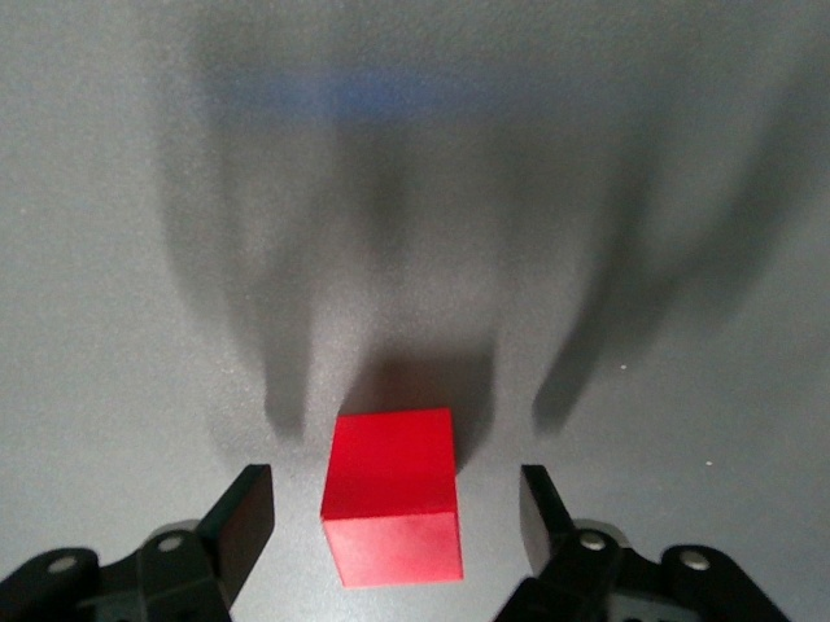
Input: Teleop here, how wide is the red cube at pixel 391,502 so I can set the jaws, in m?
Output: 0.034 m
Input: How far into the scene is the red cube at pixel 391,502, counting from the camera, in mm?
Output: 127 mm
